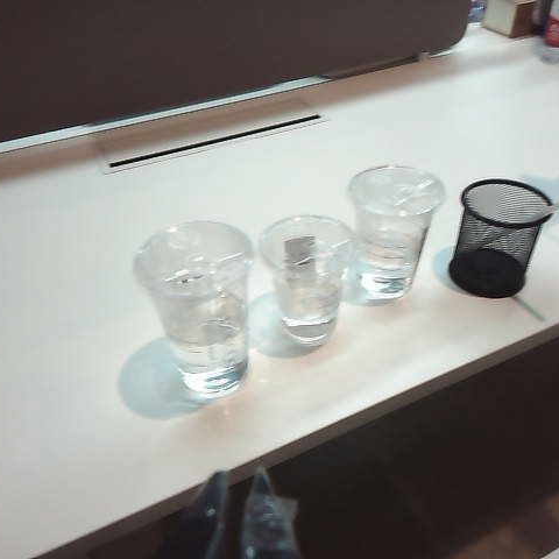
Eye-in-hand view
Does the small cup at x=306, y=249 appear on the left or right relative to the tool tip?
Pretty sure it's right.
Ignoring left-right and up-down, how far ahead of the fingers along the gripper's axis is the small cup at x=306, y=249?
Still 37.9 cm.
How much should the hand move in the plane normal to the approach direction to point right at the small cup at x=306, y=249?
Go 2.0 cm to the right and 13.3 cm down.
